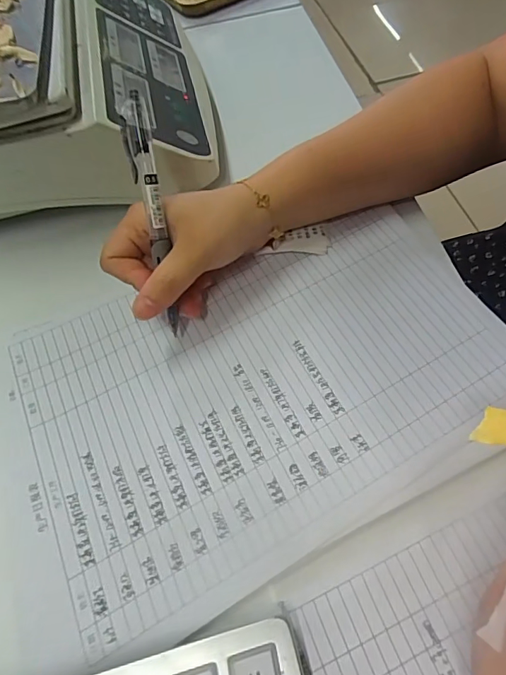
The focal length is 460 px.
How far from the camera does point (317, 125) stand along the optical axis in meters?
0.649

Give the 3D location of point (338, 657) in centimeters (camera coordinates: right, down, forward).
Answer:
(4.2, 14.4, 21.5)

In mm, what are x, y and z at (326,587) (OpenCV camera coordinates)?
(39, 121, 228)

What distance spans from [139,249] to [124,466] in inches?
4.97

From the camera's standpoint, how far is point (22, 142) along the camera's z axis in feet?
1.005

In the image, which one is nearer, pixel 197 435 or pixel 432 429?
pixel 432 429

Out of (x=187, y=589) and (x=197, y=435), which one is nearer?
(x=187, y=589)

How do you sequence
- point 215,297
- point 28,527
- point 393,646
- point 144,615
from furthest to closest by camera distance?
point 215,297
point 28,527
point 144,615
point 393,646

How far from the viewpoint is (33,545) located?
0.261m

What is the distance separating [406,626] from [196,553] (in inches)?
4.18

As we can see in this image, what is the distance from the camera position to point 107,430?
0.285 meters

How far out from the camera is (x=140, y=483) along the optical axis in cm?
26.7

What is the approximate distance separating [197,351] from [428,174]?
0.689ft

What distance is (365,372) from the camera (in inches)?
10.76

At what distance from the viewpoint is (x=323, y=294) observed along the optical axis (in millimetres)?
307

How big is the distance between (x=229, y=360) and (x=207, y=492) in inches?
3.07

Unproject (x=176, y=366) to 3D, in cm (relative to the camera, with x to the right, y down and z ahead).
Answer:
(-4.4, 1.7, 29.8)

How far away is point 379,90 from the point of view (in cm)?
164.7

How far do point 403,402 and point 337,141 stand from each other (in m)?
0.178

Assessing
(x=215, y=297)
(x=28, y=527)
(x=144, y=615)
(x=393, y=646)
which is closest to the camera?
(x=393, y=646)

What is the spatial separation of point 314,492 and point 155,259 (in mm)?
158

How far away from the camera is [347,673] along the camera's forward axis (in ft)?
0.693
